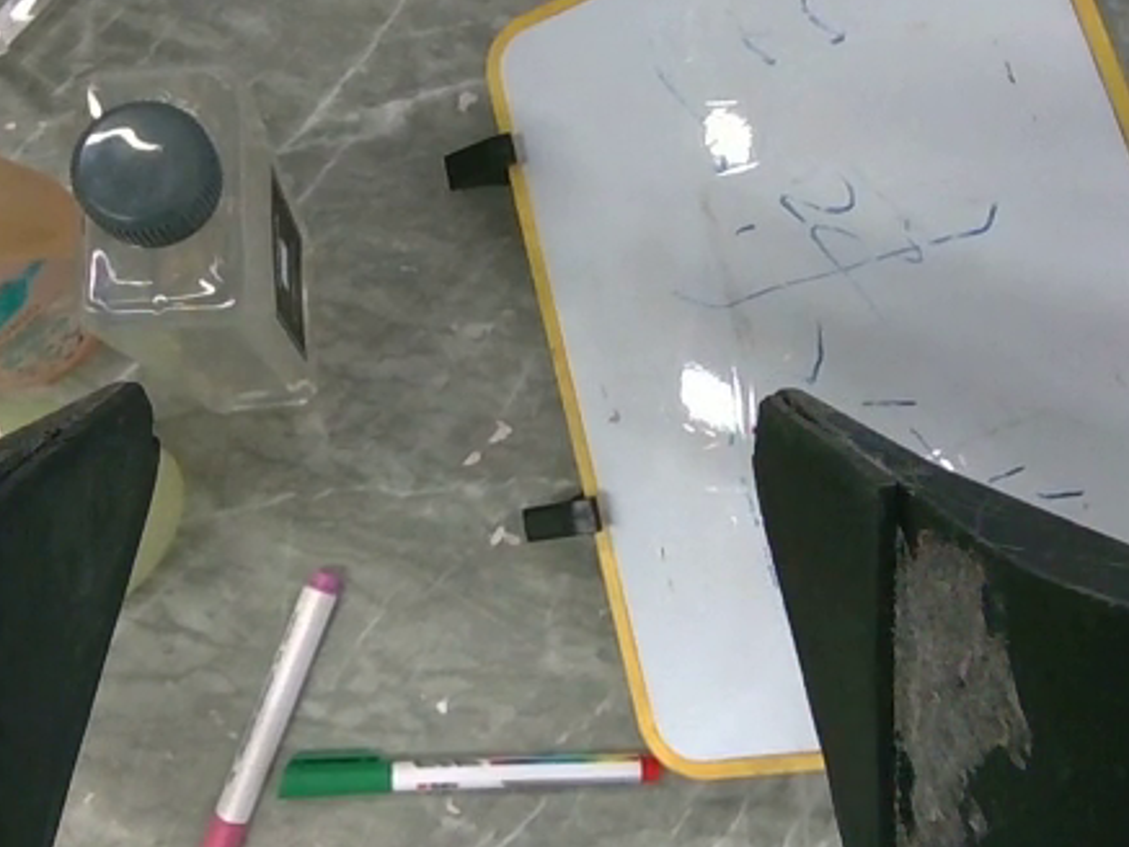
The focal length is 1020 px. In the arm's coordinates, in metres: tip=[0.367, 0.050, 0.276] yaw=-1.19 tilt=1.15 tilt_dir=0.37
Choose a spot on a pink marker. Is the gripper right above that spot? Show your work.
Pink marker: pixel (262, 729)
Spot straight below the gripper: (456, 502)
Offset right in the image ≈ -0.070 m
Offset up in the image ≈ -0.084 m
Image right, in the arm's axes = (cos(yaw), sin(yaw)) = (cos(-1.19), sin(-1.19)) = (0.372, -0.928)
Image up, in the arm's axes = (-sin(yaw), cos(yaw)) = (0.928, 0.372)
Move = offset right × image right + offset up × image up = -0.070 × (0.372, -0.928) + (-0.084) × (0.928, 0.372) = (-0.104, 0.034) m
Goal = tip + move = (0.367, 0.050) + (-0.104, 0.034) = (0.263, 0.084) m
Distance to move = √((-0.104)² + 0.034²) = 0.109 m
Lined up (within 0.02 m)? 0.109 ≥ 0.02, so no
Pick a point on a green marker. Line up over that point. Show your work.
Green marker: pixel (474, 775)
Spot straight below the gripper: (456, 502)
Offset right in the image ≈ 0.009 m
Offset up in the image ≈ -0.099 m
Image right, in the arm's axes = (cos(yaw), sin(yaw)) = (cos(-1.19), sin(-1.19)) = (0.372, -0.928)
Image up, in the arm's axes = (-sin(yaw), cos(yaw)) = (0.928, 0.372)
Move = offset right × image right + offset up × image up = 0.009 × (0.372, -0.928) + (-0.099) × (0.928, 0.372) = (-0.089, -0.045) m
Goal = tip + move = (0.367, 0.050) + (-0.089, -0.045) = (0.278, 0.005) m
Distance to move = √((-0.089)² + (-0.045)²) = 0.100 m
Lined up to begin with (within 0.02 m)? 0.100 ≥ 0.02, so no
